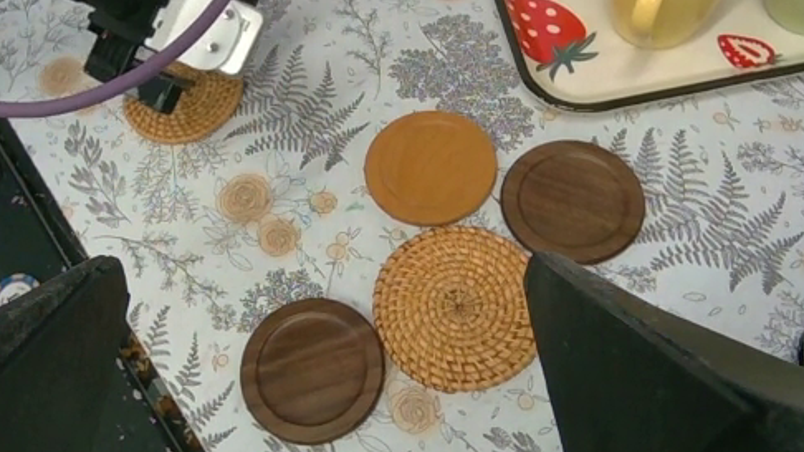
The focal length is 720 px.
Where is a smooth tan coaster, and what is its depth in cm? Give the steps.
Pixel: (432, 156)
Endpoints: (364, 168), (497, 168)
Apparent size = 497 − 364 = 133 px
Physical size ≈ 9.1 cm
Depth = focal length × physical size / apparent size = 720 × 9.1 / 133 = 49.3 cm
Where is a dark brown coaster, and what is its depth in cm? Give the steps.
Pixel: (573, 192)
Endpoints: (503, 182), (645, 218)
Apparent size = √((645 − 503)² + (218 − 182)²) = 146 px
Physical size ≈ 9.0 cm
Depth = focal length × physical size / apparent size = 720 × 9.0 / 146 = 44.4 cm
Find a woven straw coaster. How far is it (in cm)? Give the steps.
Pixel: (452, 300)
Endpoints: (447, 227), (459, 391)
Apparent size = √((459 − 447)² + (391 − 227)²) = 164 px
Physical size ≈ 10.4 cm
Depth = focal length × physical size / apparent size = 720 × 10.4 / 164 = 45.7 cm
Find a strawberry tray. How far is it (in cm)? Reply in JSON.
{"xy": [583, 68], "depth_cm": 51.3}
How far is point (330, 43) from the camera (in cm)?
57.0
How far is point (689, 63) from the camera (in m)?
0.501
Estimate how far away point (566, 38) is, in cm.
52.8
